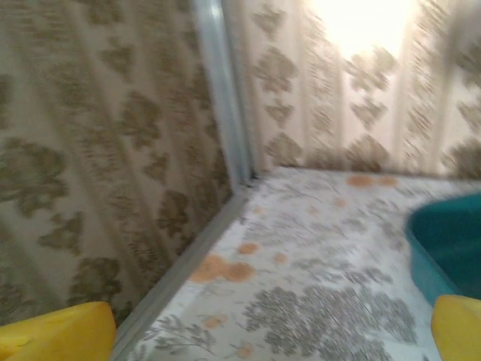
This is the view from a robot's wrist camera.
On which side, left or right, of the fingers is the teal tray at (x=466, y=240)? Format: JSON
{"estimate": "right"}

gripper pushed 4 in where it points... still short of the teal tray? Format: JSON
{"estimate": true}

